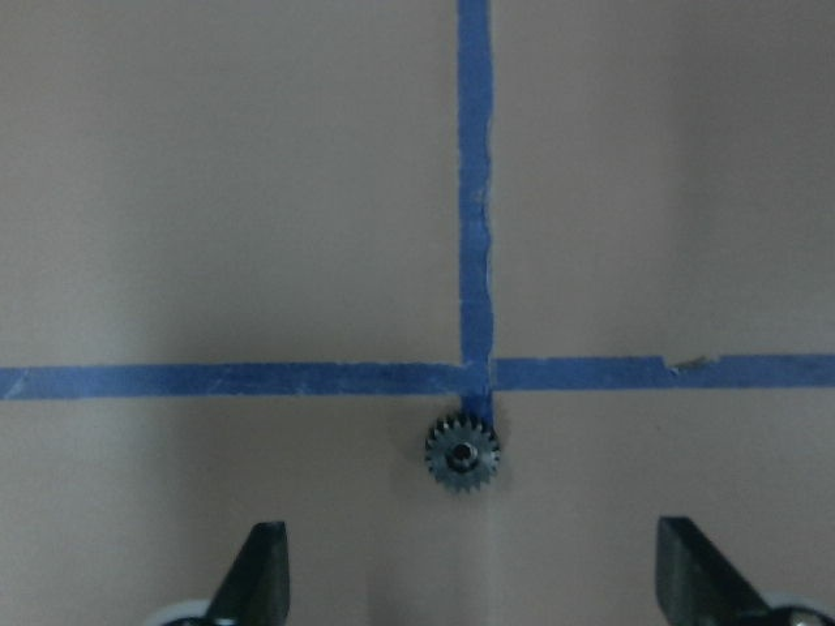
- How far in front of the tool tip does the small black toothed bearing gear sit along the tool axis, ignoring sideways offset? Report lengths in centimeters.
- 1.8 centimetres
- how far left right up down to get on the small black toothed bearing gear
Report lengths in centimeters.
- 0.0 centimetres left, then 1.8 centimetres up
